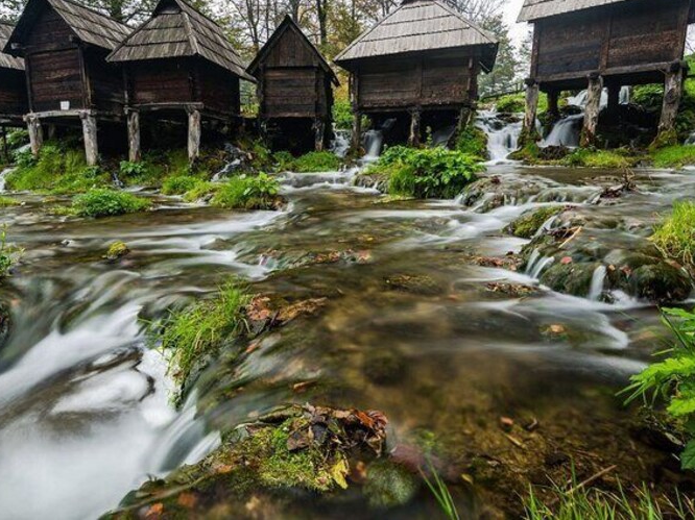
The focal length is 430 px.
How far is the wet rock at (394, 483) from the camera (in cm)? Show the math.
Endpoints: (364, 483), (419, 484)
Real size ≈ 20.6 cm
Size in pixels = √((419 − 364)² + (484 − 483)²) = 55 px
Depth = focal length × real size / size in pixels = 430 × 20.6 / 55 = 161.1 cm
